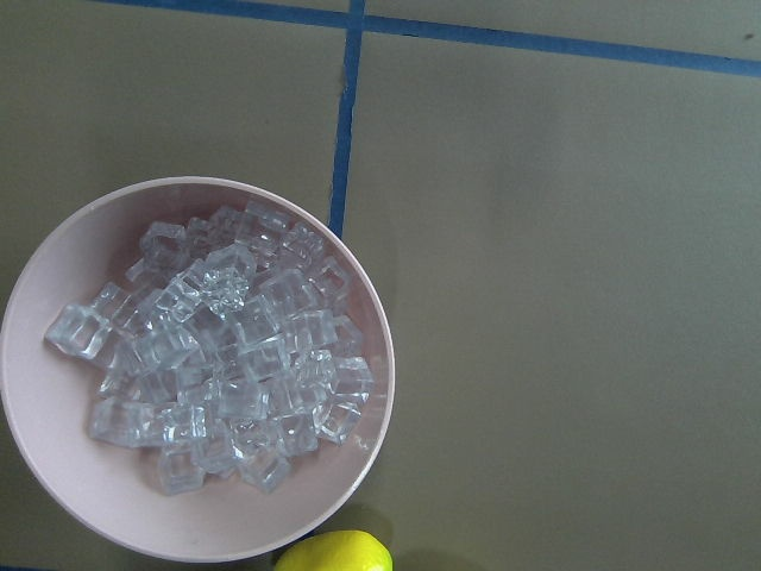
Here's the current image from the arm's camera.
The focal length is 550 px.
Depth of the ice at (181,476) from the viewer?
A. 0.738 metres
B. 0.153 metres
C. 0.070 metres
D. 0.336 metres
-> D.
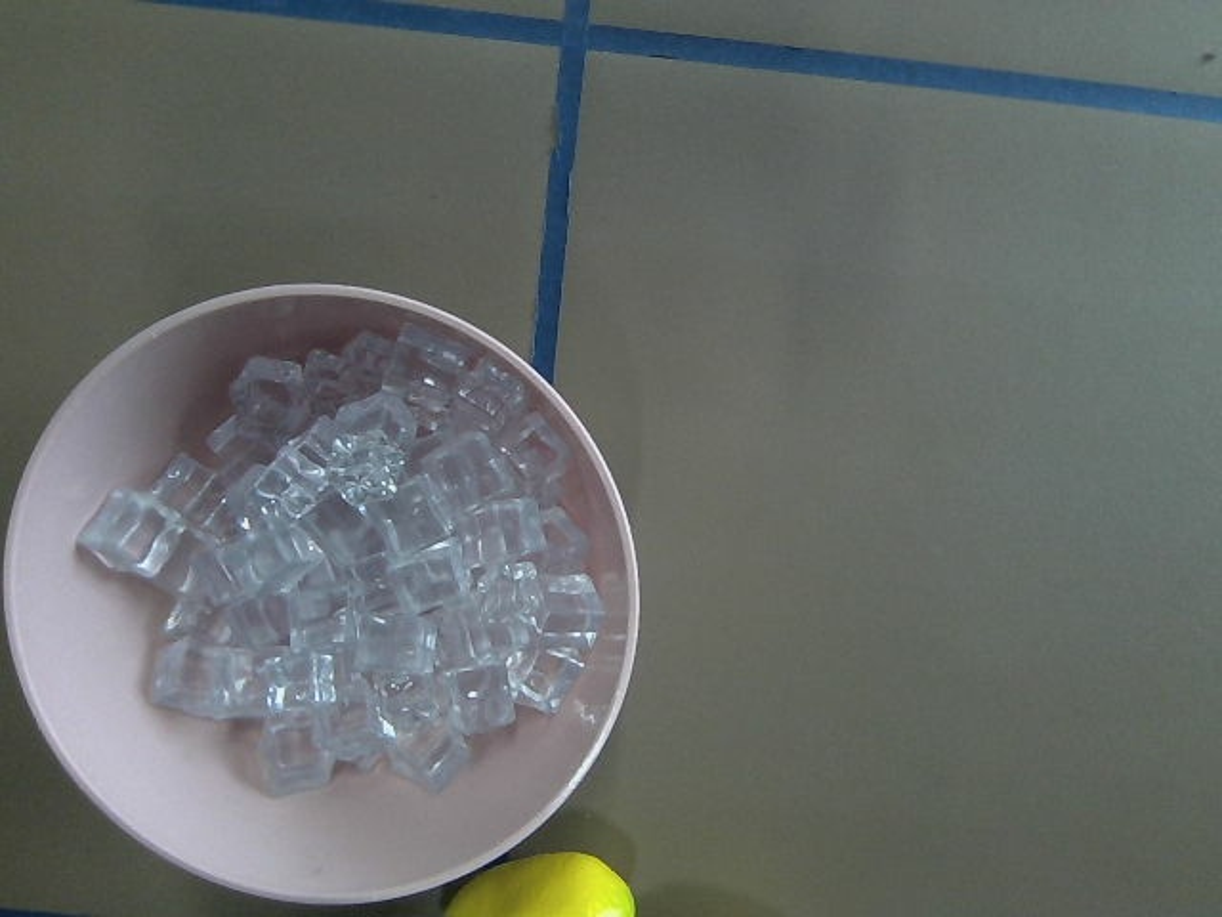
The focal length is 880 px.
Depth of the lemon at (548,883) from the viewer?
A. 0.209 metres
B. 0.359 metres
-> B.
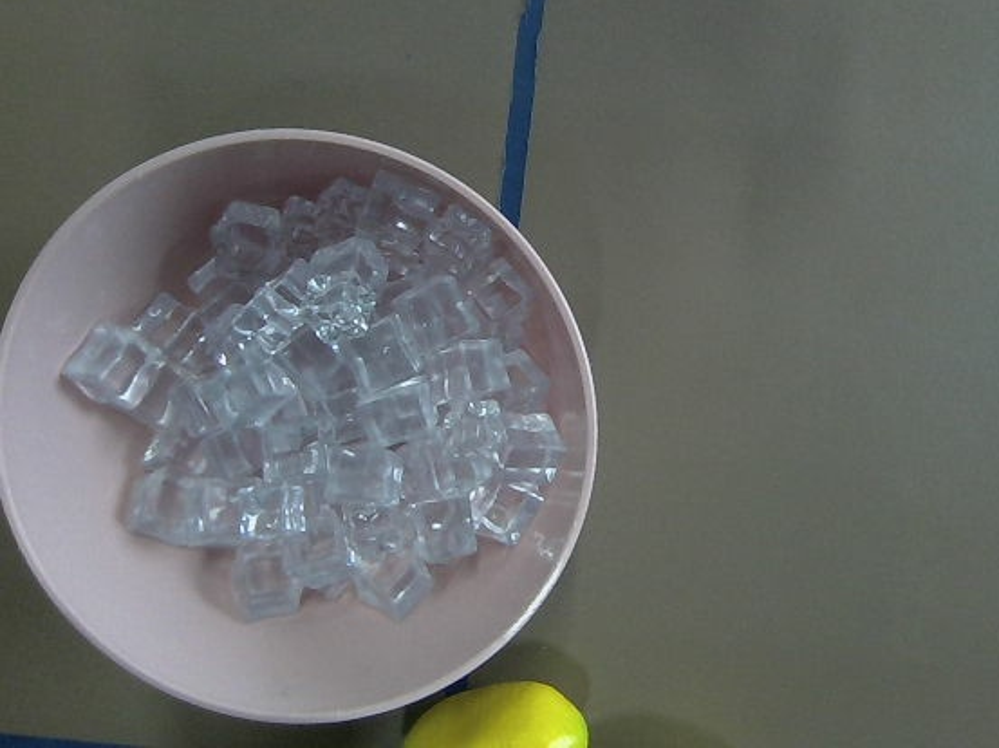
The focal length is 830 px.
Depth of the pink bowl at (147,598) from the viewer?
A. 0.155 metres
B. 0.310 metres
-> B.
